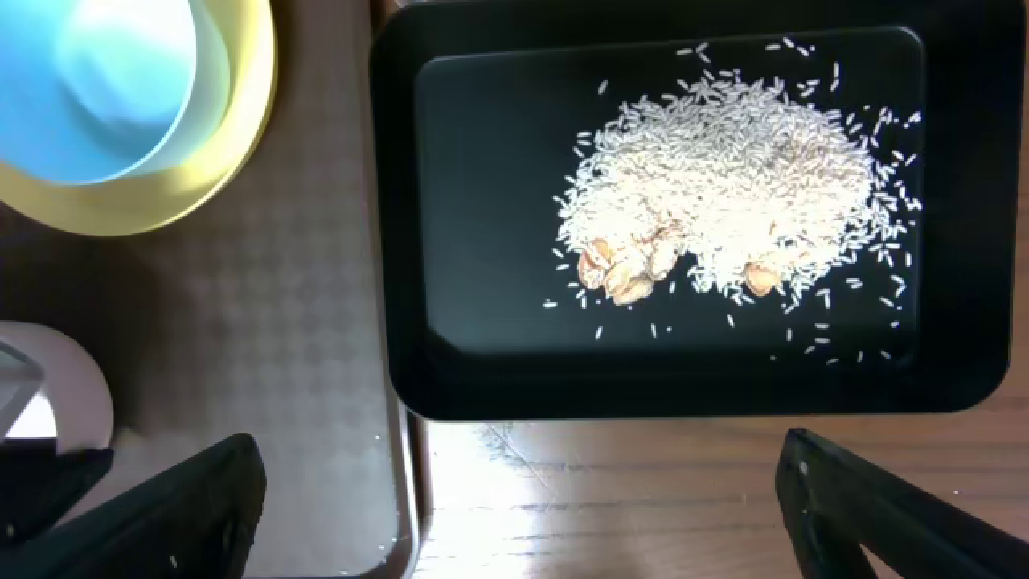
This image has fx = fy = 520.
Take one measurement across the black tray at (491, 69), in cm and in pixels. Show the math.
Actual span ≈ 28.4 cm
Edge pixels: (381, 209), (1013, 209)
Span in the image = 1013 - 381 = 632 px
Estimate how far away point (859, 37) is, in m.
0.247
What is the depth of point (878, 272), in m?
0.258
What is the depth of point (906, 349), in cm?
26.2
